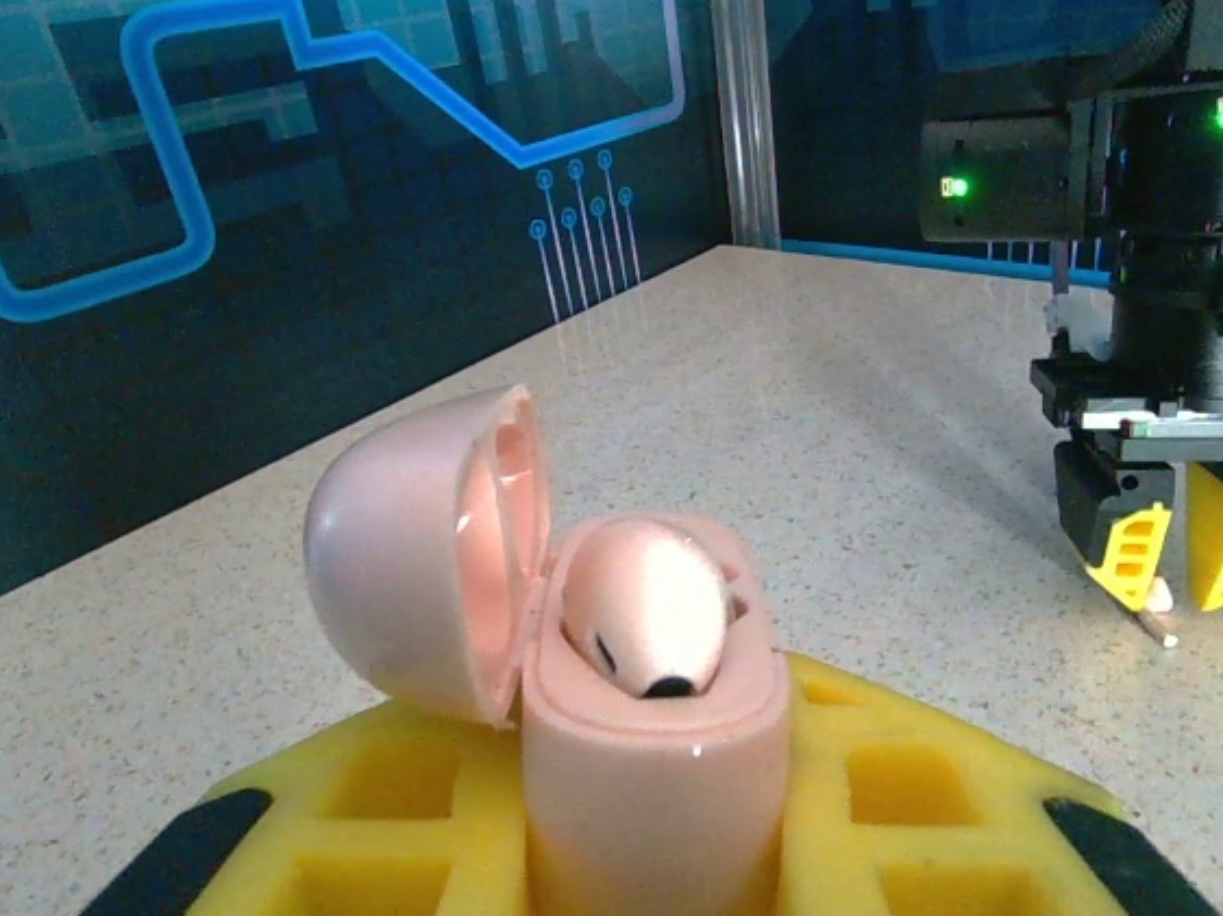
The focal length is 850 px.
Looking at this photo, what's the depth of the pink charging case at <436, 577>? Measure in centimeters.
In this image, the depth of the pink charging case at <436, 577> is roughly 5.7 cm.
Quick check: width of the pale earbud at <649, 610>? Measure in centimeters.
To fit around the pale earbud at <649, 610>, the fingers should spread 1.3 cm.
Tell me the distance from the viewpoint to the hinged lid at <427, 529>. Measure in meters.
The z-distance from the camera to the hinged lid at <427, 529> is 0.058 m.
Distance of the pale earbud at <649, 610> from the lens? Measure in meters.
Seen from the camera, the pale earbud at <649, 610> lies at a depth of 0.059 m.
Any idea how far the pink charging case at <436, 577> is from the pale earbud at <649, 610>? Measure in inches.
Taking depth into account, the pink charging case at <436, 577> and the pale earbud at <649, 610> are 0.6 in apart.
